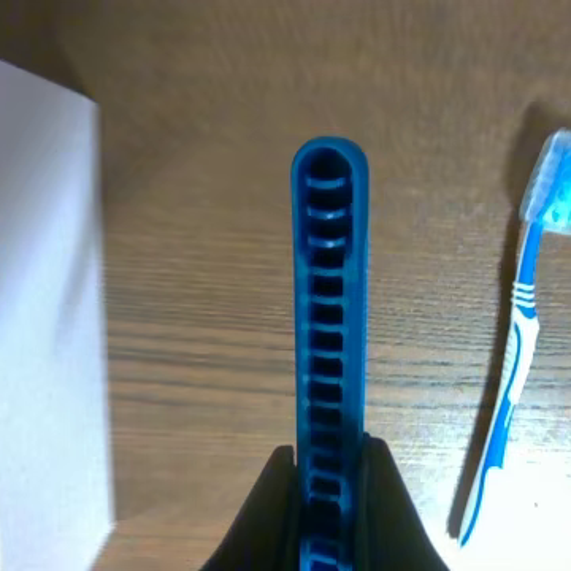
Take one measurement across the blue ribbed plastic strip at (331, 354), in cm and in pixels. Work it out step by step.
Actual size ≈ 1.2 cm
Edges: (295, 354), (364, 354)
Size in the image = 364 - 295 = 69 px
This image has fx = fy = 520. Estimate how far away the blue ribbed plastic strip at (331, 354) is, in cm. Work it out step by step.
Depth = focal length × actual size / size in the image = 520 × 1.2 / 69 = 9.0 cm
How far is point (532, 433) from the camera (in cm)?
23.4
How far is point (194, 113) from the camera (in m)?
0.207
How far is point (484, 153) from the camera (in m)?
0.211
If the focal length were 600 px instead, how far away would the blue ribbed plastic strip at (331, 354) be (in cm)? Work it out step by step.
Depth = focal length × actual size / size in the image = 600 × 1.2 / 69 = 10.4 cm
